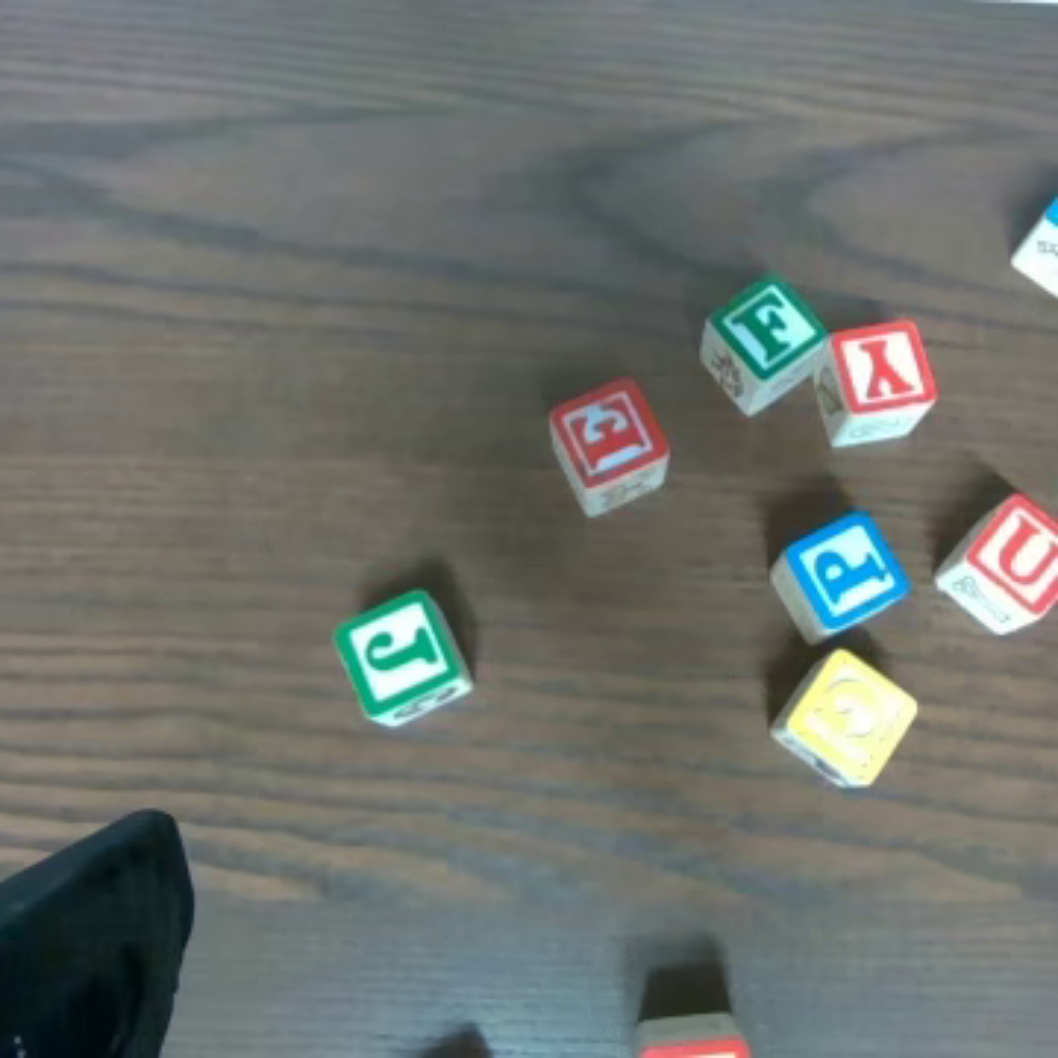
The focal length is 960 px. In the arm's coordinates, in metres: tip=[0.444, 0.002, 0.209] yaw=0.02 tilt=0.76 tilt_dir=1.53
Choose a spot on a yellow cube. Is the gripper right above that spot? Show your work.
Yellow cube: pixel (847, 718)
Spot straight below the gripper: (598, 841)
Offset right in the picture ≈ 0.073 m
Offset up in the picture ≈ 0.037 m
Picture right, in the arm's axes = (cos(yaw), sin(yaw)) = (cos(0.02), sin(0.02)) = (1.000, 0.020)
Picture up, in the arm's axes = (-sin(yaw), cos(yaw)) = (-0.020, 1.000)
Move = offset right × picture right + offset up × picture up = 0.073 × (1.000, 0.020) + 0.037 × (-0.020, 1.000) = (0.072, 0.038) m
Goal = tip + move = (0.444, 0.002) + (0.072, 0.038) = (0.516, 0.040) m
Distance to move = √(0.072² + 0.038²) = 0.081 m
Lined up (within 0.02 m)? 0.081 ≥ 0.02, so no
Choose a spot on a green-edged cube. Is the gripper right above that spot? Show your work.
Green-edged cube: pixel (409, 674)
Spot straight below the gripper: (598, 841)
Offset right in the picture ≈ -0.057 m
Offset up in the picture ≈ 0.047 m
Picture right, in the arm's axes = (cos(yaw), sin(yaw)) = (cos(0.02), sin(0.02)) = (1.000, 0.020)
Picture up, in the arm's axes = (-sin(yaw), cos(yaw)) = (-0.020, 1.000)
Move = offset right × picture right + offset up × picture up = -0.057 × (1.000, 0.020) + 0.047 × (-0.020, 1.000) = (-0.058, 0.046) m
Goal = tip + move = (0.444, 0.002) + (-0.058, 0.046) = (0.386, 0.048) m
Distance to move = √((-0.058)² + 0.046²) = 0.074 m
Lined up (within 0.02 m)? 0.074 ≥ 0.02, so no
